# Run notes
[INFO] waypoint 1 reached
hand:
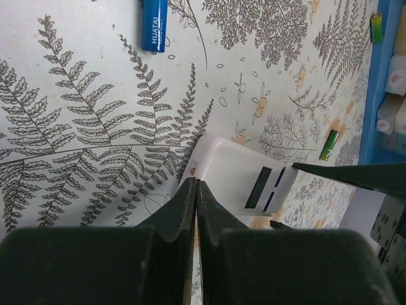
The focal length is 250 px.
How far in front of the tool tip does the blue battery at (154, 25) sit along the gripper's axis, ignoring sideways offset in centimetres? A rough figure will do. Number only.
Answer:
3
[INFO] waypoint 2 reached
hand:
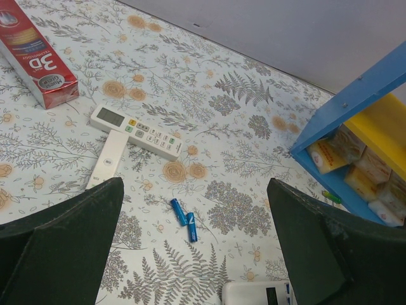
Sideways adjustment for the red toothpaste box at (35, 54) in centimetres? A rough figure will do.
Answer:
left by 24
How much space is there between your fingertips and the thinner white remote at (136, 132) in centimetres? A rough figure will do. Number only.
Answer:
26
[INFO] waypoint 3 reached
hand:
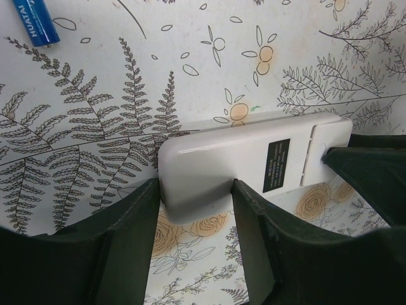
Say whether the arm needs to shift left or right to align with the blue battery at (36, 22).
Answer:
left
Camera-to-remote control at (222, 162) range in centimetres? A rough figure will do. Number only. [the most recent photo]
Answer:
14
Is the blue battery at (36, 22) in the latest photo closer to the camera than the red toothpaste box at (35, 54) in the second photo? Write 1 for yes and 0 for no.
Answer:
1
